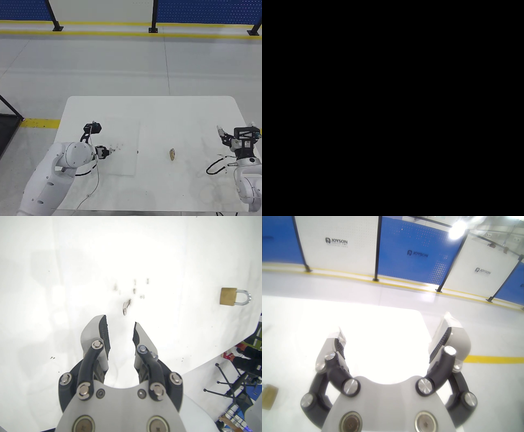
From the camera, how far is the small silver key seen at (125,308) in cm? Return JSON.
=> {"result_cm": 16.1}
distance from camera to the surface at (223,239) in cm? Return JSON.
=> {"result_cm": 19.2}
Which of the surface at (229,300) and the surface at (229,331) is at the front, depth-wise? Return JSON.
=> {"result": "surface at (229,300)"}
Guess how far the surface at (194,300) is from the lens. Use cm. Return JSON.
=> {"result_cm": 21.4}
